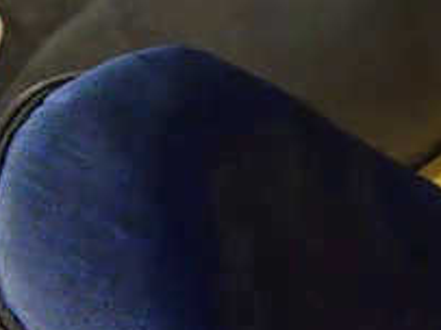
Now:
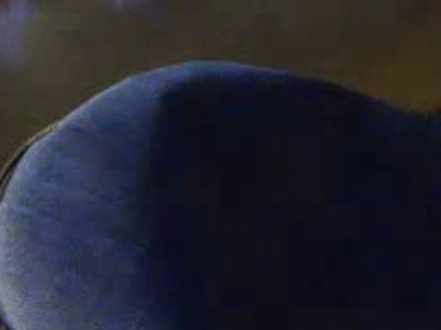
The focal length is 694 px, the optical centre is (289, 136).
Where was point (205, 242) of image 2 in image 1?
moved
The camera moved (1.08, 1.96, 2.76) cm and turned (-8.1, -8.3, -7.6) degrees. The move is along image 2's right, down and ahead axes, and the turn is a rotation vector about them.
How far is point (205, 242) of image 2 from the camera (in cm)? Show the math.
Same point in image 1: it moved, so can't triangulate
Depth ≈ 14.1 cm
